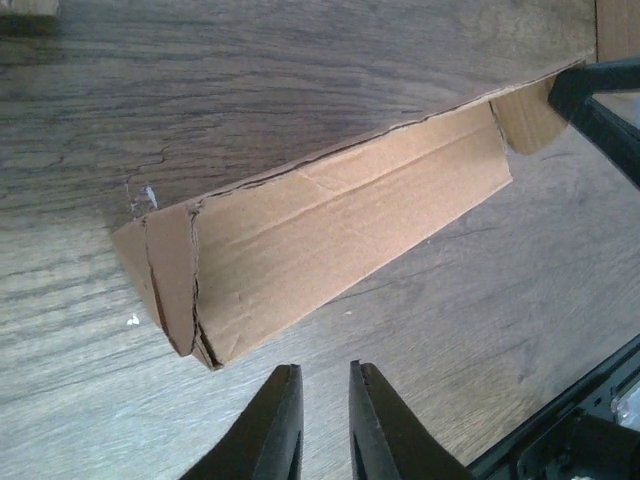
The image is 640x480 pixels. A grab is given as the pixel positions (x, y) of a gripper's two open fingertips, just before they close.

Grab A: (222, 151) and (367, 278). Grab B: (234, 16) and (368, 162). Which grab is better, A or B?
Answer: A

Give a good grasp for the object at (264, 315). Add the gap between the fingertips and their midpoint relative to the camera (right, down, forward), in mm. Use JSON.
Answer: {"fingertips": [[276, 138], [394, 261]], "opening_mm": 84, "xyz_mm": [8, -17, 179]}

